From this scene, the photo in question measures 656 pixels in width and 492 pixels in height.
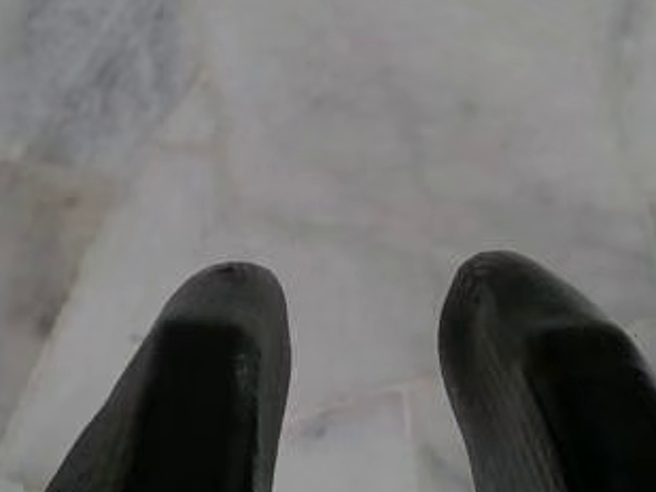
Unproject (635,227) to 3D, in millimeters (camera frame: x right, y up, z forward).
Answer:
(245, 14, 688)

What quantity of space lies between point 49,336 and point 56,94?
0.22 meters

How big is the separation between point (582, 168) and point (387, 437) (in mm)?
272

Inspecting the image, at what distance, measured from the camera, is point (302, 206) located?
0.73m

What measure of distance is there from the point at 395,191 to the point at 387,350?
0.435ft

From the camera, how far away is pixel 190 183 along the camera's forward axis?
0.74 m

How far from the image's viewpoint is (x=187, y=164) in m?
0.74

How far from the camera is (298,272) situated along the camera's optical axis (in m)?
0.72

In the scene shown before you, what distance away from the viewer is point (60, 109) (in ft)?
2.52

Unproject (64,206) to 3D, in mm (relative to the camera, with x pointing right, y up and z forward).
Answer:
(-239, 35, 763)

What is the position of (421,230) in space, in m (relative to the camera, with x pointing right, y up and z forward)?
(0.076, 0.013, 0.712)

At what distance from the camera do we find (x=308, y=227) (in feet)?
2.38

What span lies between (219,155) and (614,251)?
1.108ft

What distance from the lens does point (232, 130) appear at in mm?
738

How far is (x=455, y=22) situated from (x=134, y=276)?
1.157ft

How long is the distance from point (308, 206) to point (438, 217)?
0.11m

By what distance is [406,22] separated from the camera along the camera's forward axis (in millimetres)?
722

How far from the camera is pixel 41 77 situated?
0.77 metres
